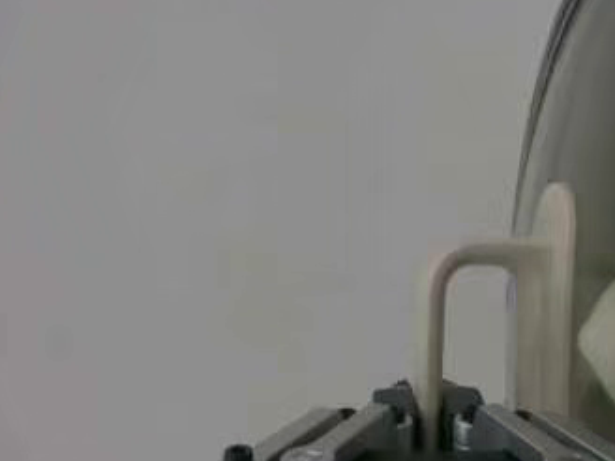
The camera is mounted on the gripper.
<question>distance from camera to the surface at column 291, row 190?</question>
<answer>The z-distance from the camera to the surface at column 291, row 190 is 50.9cm.</answer>
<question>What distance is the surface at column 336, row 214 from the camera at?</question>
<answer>The z-distance from the camera to the surface at column 336, row 214 is 50.4cm.</answer>
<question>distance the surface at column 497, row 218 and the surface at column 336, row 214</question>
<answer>A string stretched from the surface at column 497, row 218 to the surface at column 336, row 214 would measure 13.2cm.</answer>
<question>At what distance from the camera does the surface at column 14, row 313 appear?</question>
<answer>Measured from the camera, the surface at column 14, row 313 is 53.1cm away.</answer>
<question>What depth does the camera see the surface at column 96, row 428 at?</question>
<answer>The surface at column 96, row 428 lies at roughly 52.3cm from the camera.</answer>
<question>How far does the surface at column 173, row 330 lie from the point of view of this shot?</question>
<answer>Along the camera's viewing axis, the surface at column 173, row 330 is 51.7cm out.</answer>
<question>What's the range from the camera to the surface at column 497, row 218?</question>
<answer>The photo places the surface at column 497, row 218 at a depth of 49.0cm.</answer>
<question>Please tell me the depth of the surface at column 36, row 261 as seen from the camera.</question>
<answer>The surface at column 36, row 261 is at a depth of 53.0cm.</answer>
